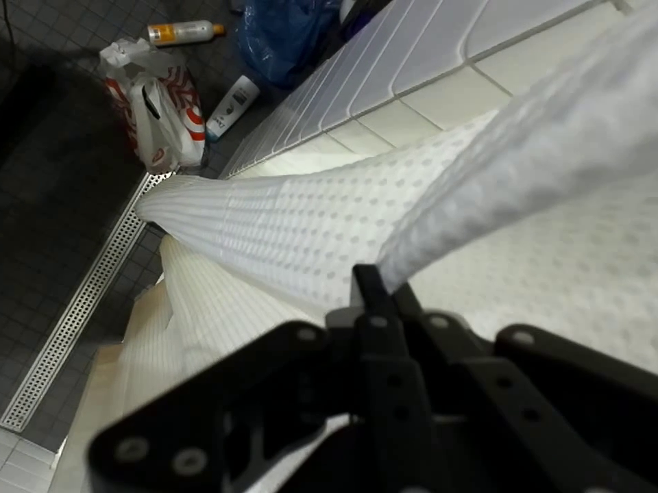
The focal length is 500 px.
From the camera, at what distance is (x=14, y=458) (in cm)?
130.7

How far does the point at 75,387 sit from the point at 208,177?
2.386ft

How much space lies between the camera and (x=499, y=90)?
0.781 ft

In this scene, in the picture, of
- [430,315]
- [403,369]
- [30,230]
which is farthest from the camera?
[30,230]

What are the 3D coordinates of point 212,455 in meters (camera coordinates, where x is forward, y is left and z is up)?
(0.083, 0.020, -0.035)

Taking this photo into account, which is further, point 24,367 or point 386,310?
point 24,367

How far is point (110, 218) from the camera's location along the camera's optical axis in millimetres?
1386

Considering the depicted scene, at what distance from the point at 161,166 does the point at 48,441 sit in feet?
2.85

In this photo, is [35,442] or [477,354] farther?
[35,442]

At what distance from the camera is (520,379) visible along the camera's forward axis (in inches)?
3.97

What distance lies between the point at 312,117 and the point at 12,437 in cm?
142.3

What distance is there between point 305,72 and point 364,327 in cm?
143.9

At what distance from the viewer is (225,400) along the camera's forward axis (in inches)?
3.70

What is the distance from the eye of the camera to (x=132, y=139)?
1.31m

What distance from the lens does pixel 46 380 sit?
1.38m

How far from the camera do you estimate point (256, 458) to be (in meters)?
0.10

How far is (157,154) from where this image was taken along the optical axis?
1.29 metres

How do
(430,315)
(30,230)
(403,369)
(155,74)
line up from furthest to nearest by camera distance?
(30,230)
(155,74)
(430,315)
(403,369)

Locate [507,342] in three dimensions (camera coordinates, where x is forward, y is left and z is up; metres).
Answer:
(0.123, -0.042, -0.023)

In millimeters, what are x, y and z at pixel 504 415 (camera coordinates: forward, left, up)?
(90, -30, -29)

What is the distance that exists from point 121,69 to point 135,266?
1.937 feet

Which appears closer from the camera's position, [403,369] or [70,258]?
[403,369]

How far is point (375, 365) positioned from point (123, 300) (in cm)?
145.9
